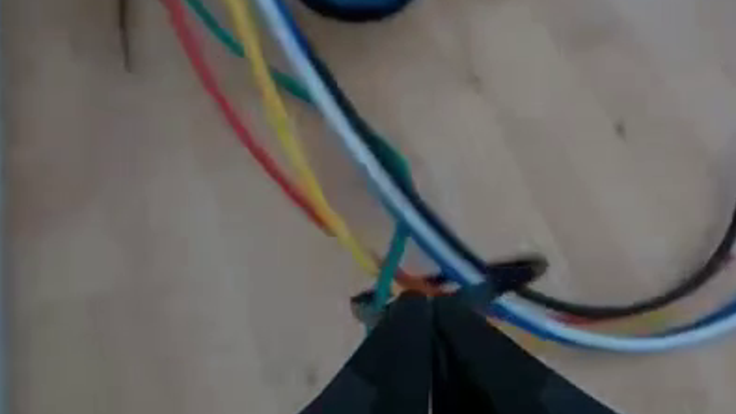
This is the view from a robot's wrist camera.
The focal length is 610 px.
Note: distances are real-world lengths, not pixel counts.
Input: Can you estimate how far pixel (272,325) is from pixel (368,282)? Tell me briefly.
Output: The distance is about 4.2 centimeters.
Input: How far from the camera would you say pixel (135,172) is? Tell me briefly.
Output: The camera is 26.4 centimeters from pixel (135,172).
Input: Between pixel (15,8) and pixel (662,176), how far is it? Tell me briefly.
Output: Approximately 31.8 centimeters.
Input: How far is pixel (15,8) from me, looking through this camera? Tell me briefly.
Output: Roughly 29.3 centimeters from the viewpoint.
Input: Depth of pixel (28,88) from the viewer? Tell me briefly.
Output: 27.7 centimeters from the camera.
